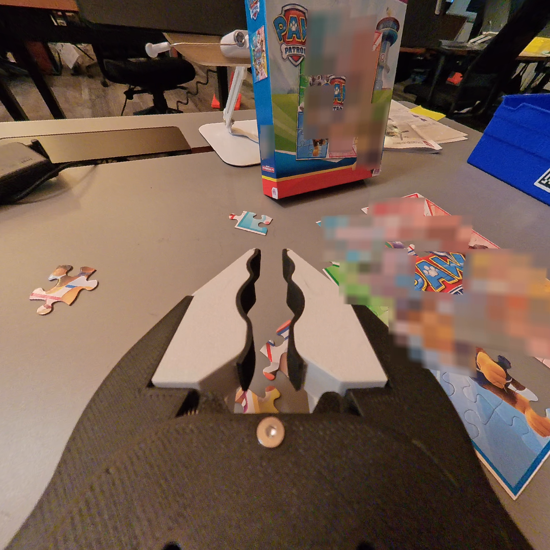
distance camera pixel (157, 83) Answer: 61.6 inches or so.
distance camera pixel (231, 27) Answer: 9.6 inches or so.
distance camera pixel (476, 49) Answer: 76.4 inches or so.
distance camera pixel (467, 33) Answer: 179.5 inches or so.
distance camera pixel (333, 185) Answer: 12.5 inches or so.
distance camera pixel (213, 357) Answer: 2.8 inches or so.
